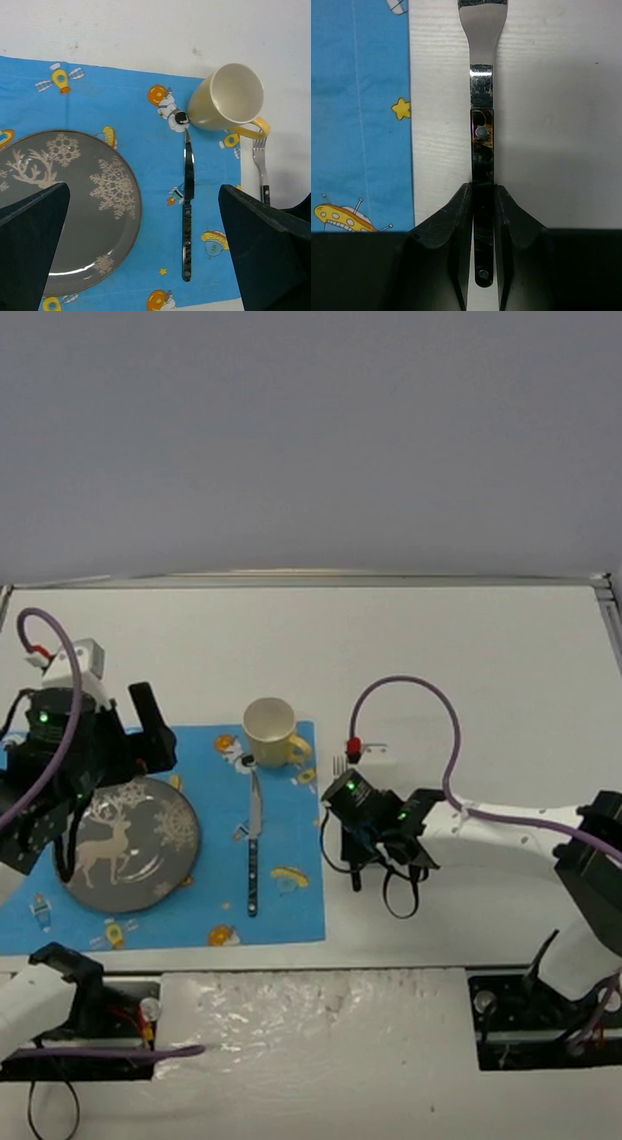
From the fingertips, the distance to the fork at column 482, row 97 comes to 2.1in.
